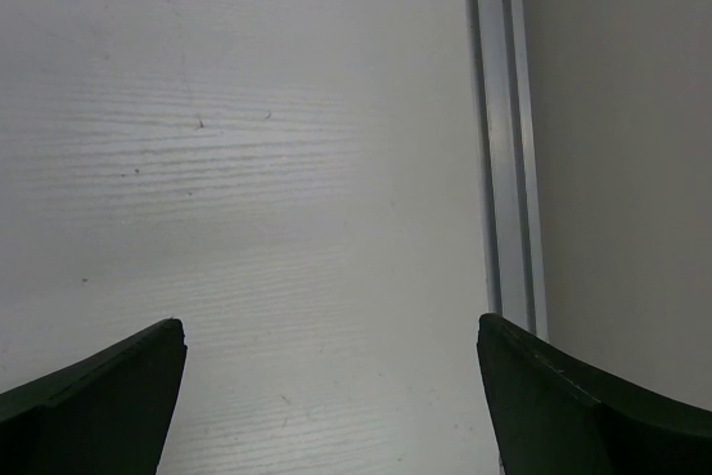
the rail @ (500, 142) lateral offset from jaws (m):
right by 0.11
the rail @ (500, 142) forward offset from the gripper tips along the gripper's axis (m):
0.21
